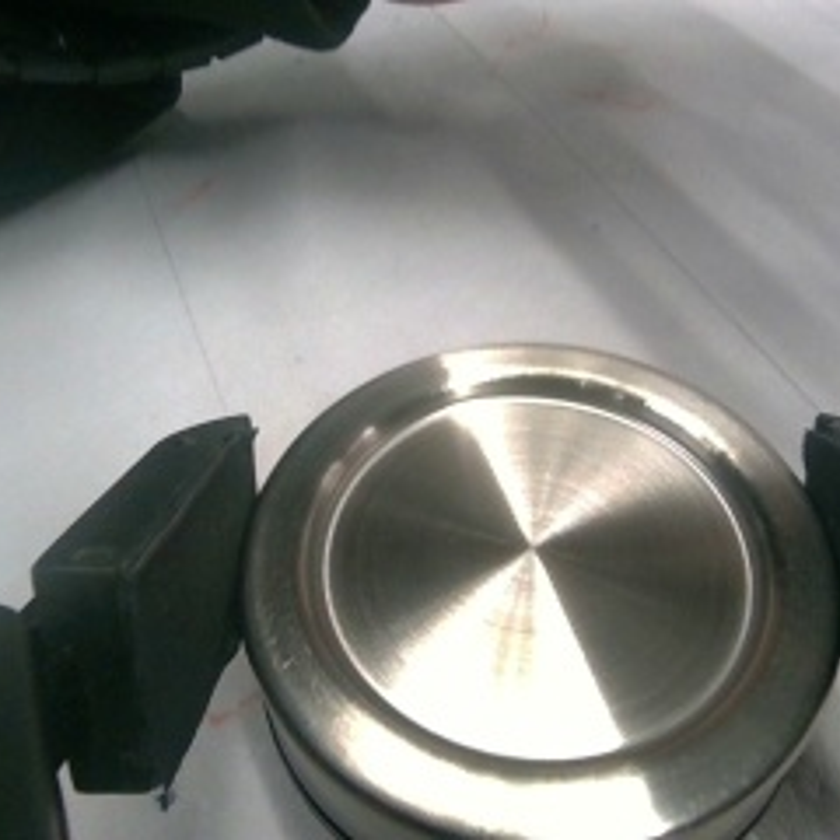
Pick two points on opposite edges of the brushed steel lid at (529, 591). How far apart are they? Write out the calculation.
True size ≈ 6.0 cm
Edges: (246, 591), (831, 591)
Size in the image = 831 - 246 = 585 px
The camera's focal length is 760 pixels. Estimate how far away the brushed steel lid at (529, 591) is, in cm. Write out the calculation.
Depth = focal length * true size / size in the image = 760 * 6.0 / 585 = 7.8 cm
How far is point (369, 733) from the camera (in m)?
0.069
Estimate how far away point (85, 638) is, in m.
0.063
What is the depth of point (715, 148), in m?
0.173
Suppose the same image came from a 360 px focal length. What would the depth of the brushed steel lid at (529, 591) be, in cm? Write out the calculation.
Depth = focal length * true size / size in the image = 360 * 6.0 / 585 = 3.7 cm
